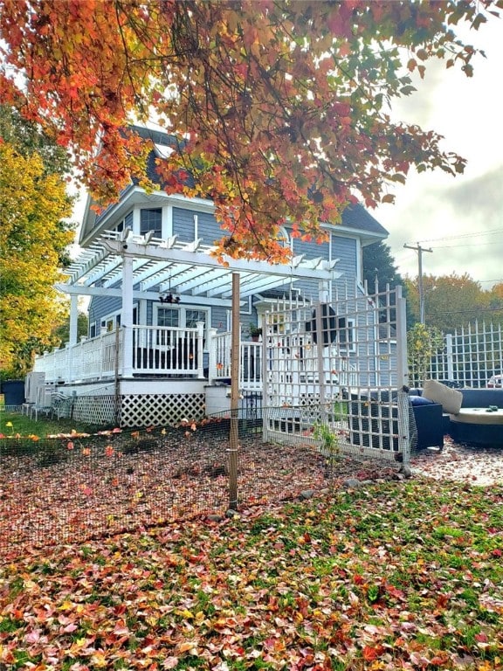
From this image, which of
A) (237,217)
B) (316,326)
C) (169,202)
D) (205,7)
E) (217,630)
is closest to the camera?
(217,630)

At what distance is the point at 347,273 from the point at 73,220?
1216 centimetres

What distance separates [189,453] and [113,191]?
3.81 metres

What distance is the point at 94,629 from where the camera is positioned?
2.39 metres

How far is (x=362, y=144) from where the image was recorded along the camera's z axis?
3855 mm

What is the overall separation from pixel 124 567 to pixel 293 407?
167 inches

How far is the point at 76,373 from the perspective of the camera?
13.1 m

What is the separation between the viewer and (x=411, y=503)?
4504mm

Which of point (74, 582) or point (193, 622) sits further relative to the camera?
point (74, 582)

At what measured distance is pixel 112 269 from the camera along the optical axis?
1256 cm

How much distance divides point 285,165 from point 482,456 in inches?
213

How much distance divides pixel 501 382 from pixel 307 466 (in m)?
7.28

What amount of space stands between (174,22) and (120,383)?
6.84 meters

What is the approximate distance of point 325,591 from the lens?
9.06 ft

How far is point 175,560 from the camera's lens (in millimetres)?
3254

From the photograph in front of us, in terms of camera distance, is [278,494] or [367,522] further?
[278,494]

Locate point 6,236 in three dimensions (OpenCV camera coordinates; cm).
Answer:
(-736, -298, 1397)

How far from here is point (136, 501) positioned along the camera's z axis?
4.75 m

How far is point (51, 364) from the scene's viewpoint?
16.1 metres

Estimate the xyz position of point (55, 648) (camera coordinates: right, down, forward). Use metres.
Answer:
(-0.95, 1.51, 2.24)

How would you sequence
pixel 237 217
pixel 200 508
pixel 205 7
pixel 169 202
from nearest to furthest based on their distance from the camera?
pixel 205 7 < pixel 200 508 < pixel 237 217 < pixel 169 202

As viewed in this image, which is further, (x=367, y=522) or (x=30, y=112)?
(x=30, y=112)

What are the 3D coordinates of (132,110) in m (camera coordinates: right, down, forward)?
(-1.35, -2.54, 5.26)
